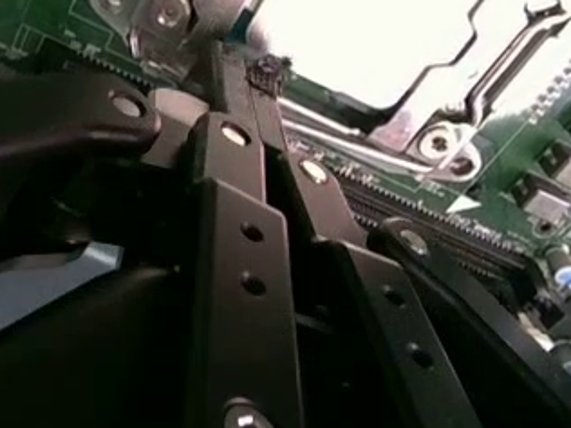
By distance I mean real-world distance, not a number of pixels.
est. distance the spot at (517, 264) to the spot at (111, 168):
13.0 centimeters.
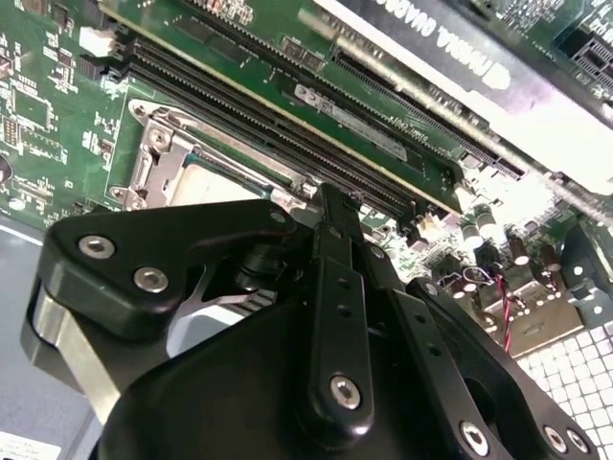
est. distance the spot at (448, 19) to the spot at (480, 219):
12.8 centimeters.
